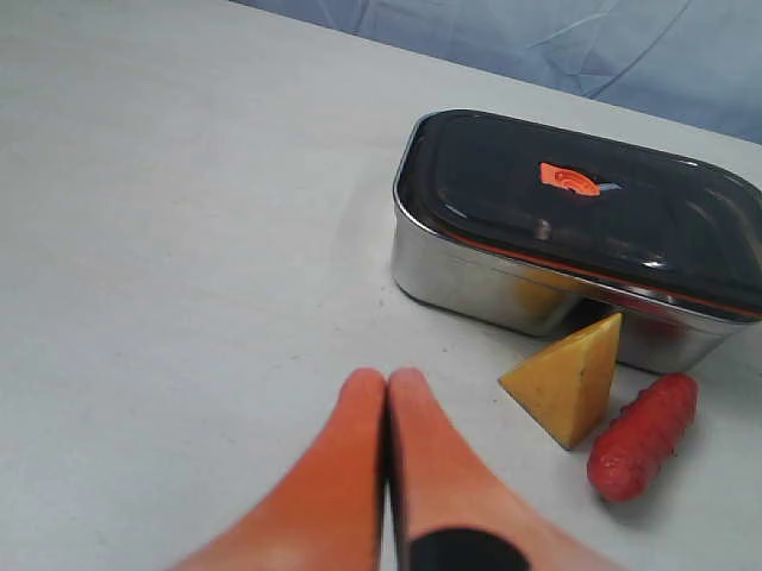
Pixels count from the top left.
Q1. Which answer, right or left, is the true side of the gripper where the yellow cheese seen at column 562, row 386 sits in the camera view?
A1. Right.

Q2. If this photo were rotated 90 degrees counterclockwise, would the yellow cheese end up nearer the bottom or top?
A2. Top.

